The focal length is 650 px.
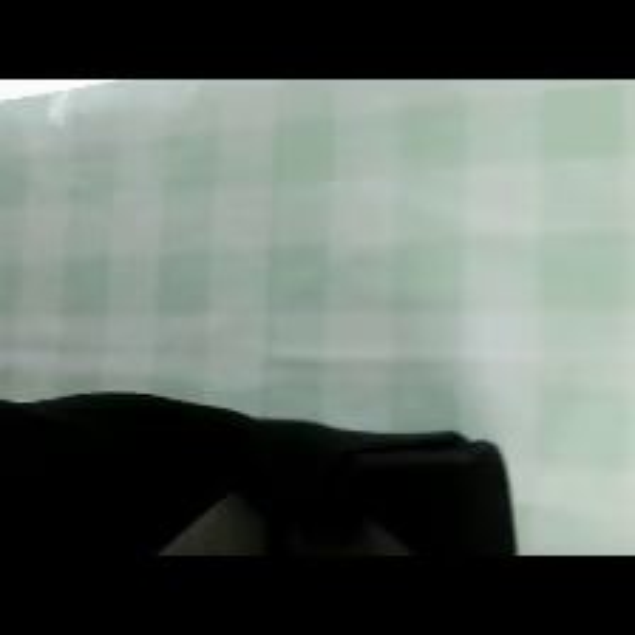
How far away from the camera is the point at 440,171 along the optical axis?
14.60 inches

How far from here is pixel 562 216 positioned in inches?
13.60

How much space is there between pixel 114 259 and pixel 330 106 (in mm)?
174

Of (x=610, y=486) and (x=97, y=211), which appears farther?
(x=97, y=211)

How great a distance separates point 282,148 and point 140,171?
10.3 cm

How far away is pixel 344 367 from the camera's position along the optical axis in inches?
14.92

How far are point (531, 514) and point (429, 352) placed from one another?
0.099m

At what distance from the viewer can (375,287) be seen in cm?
37.8

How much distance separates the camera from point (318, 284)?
1.282 ft

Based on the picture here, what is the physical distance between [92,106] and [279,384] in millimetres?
246

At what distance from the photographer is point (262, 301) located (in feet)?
1.322

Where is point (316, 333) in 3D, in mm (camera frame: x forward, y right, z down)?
(388, 24, -12)

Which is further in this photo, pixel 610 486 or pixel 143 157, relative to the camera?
pixel 143 157

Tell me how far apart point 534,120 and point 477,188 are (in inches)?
1.80

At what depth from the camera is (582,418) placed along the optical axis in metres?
0.331

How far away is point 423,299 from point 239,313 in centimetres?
11.4

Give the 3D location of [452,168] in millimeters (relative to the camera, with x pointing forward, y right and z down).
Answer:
(369, 100, -105)

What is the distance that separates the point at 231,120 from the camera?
1.388ft

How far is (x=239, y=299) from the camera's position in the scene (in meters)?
0.409

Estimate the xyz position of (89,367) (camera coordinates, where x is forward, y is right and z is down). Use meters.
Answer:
(0.445, -0.128, 0.010)
